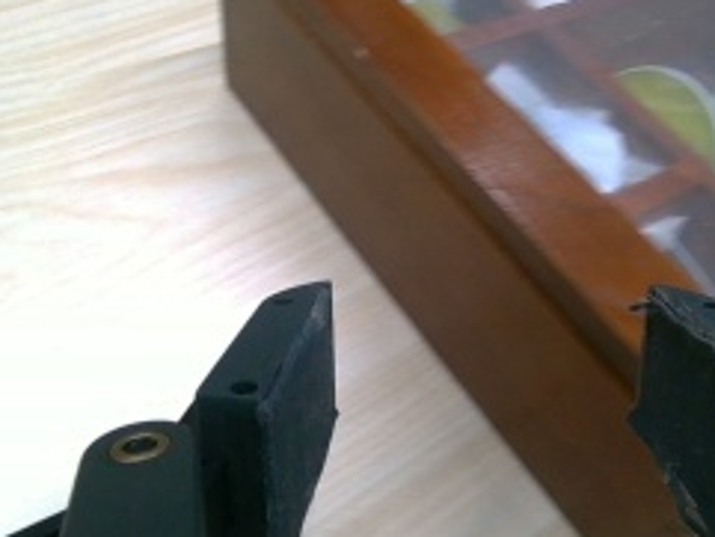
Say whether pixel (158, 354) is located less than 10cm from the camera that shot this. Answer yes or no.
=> no
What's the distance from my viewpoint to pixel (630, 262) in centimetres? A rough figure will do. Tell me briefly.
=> Pixel (630, 262) has a depth from the camera of 12cm.
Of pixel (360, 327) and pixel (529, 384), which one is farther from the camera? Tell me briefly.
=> Of pixel (529, 384) and pixel (360, 327), the more distant from the viewpoint is pixel (360, 327).
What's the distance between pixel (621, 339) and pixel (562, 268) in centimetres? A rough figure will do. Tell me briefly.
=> Pixel (621, 339) and pixel (562, 268) are 2cm apart.
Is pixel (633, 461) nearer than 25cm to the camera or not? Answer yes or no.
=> yes
